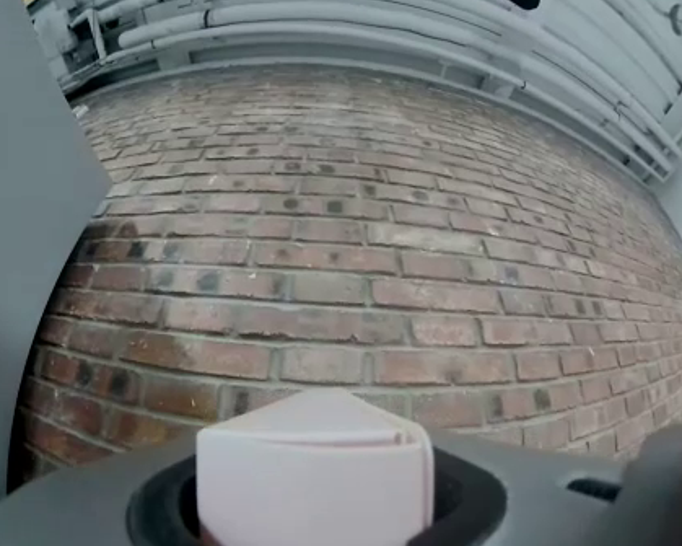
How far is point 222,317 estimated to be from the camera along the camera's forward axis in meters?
0.320

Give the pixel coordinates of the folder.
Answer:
(313, 491)

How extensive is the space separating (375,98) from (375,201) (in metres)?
0.568

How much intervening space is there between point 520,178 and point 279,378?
836 millimetres

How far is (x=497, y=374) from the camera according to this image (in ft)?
1.090

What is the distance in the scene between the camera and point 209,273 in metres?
0.354

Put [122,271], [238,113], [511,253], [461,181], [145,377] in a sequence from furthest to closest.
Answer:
[238,113], [461,181], [511,253], [122,271], [145,377]

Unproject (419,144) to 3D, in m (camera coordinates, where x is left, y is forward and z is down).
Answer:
(-0.218, 0.643, -0.355)

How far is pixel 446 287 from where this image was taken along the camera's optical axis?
40.1 cm

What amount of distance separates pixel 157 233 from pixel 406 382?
1.599ft

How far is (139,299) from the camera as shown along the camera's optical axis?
312 mm

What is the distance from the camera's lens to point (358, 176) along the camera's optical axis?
0.521 m

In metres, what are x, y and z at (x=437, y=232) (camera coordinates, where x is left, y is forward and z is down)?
(-0.185, 0.466, -0.080)

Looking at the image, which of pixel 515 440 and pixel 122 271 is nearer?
pixel 515 440

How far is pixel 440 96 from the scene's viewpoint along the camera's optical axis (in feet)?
3.043

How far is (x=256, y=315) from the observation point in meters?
0.329

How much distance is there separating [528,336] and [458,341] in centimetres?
15.4

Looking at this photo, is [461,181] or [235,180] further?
[461,181]
